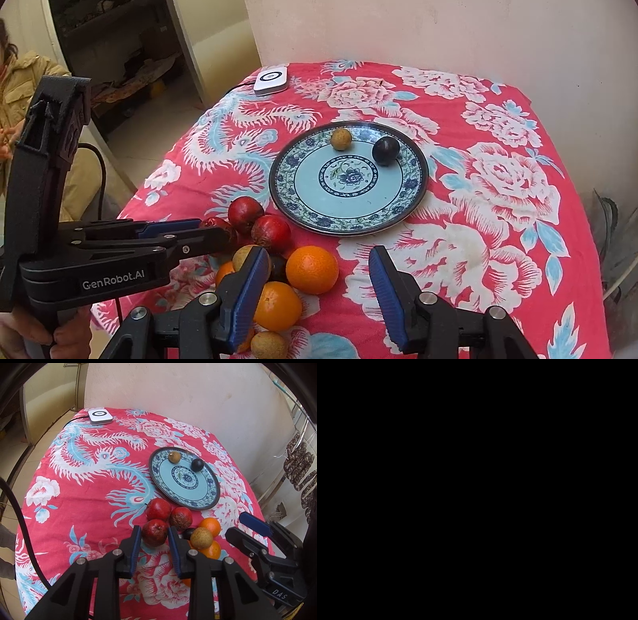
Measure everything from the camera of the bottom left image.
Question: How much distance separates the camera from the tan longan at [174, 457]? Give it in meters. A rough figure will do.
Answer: 0.22 m

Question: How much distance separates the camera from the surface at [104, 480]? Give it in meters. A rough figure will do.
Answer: 0.17 m

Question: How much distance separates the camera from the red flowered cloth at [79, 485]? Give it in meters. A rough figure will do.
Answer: 0.15 m

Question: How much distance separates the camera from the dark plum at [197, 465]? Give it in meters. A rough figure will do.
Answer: 0.22 m

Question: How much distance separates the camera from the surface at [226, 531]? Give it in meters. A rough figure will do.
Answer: 0.11 m

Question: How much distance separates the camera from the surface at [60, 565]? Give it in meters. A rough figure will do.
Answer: 0.09 m

